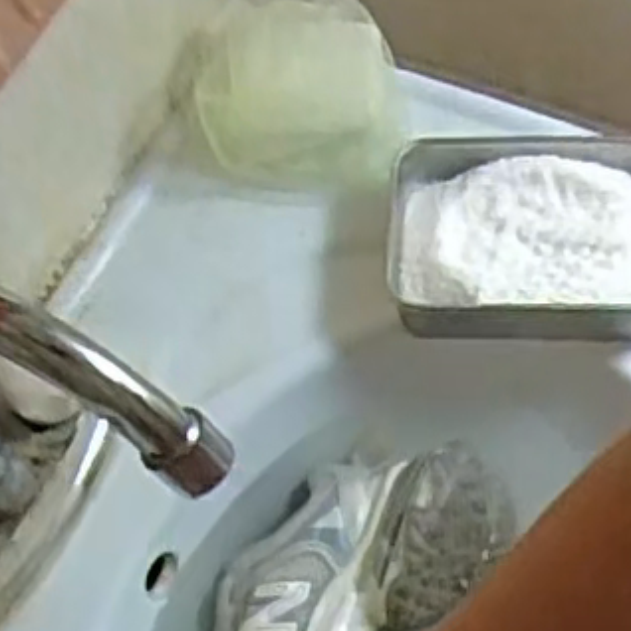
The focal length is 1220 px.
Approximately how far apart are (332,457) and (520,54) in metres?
0.38

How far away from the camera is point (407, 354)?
0.59 meters

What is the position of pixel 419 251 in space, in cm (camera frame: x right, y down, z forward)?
(5.0, -3.1, 58.4)

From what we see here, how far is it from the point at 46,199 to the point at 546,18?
0.39 meters

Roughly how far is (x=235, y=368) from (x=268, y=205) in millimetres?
96

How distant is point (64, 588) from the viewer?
56.1 cm

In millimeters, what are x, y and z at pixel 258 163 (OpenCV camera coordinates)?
(-28, -77, 637)

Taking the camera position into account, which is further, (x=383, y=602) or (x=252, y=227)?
(x=252, y=227)

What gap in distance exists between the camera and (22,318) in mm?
359

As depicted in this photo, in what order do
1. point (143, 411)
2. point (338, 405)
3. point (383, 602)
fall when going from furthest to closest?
point (338, 405) → point (383, 602) → point (143, 411)

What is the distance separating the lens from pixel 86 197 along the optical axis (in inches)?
25.37

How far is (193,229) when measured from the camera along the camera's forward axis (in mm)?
644

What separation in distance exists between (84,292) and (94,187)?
5.7cm

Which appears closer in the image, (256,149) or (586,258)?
(586,258)

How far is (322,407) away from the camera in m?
0.61

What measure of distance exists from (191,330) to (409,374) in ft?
0.36

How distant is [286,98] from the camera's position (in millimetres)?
617

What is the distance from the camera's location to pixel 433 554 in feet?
1.78

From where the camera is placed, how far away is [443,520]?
0.55 m

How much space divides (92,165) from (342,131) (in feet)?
0.42

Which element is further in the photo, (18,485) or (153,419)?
(18,485)

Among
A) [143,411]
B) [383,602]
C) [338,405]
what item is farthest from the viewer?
[338,405]

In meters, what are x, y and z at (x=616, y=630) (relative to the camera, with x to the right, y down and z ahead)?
(0.084, 0.088, 0.330)
